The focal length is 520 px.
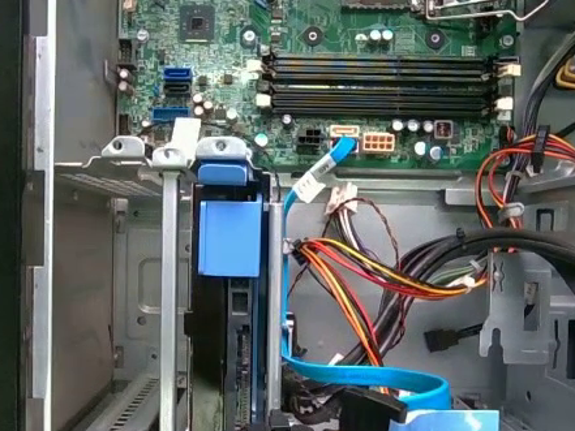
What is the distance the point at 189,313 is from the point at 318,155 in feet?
0.554

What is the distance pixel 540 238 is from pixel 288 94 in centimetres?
16.1

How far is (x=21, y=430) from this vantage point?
6.28 inches

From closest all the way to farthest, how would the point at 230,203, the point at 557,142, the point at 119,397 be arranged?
the point at 230,203 < the point at 119,397 < the point at 557,142

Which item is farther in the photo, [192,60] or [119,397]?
[192,60]

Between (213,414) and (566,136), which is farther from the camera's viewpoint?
(566,136)

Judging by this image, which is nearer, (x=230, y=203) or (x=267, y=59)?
(x=230, y=203)

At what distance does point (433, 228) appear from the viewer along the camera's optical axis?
1.107 ft

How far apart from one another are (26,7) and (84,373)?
0.176m

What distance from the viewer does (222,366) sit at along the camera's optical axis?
0.181 m

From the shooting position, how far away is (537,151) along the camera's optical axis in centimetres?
29.0

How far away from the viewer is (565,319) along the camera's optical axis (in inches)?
13.03

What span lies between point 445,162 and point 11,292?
25.8 centimetres

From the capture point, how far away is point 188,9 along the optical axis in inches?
12.71

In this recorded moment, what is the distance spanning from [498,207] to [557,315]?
0.078 meters

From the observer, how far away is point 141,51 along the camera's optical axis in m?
0.321

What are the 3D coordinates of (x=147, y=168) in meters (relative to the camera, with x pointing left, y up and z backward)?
(0.054, 0.018, -0.198)

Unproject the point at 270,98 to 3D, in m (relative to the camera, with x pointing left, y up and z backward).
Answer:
(0.010, 0.068, -0.307)

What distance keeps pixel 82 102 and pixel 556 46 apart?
11.45 inches

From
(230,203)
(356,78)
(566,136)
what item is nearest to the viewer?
(230,203)

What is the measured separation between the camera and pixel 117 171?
0.666ft

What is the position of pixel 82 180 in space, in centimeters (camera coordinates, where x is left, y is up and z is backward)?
(9.4, 1.6, -23.1)

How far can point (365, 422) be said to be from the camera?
0.428 ft
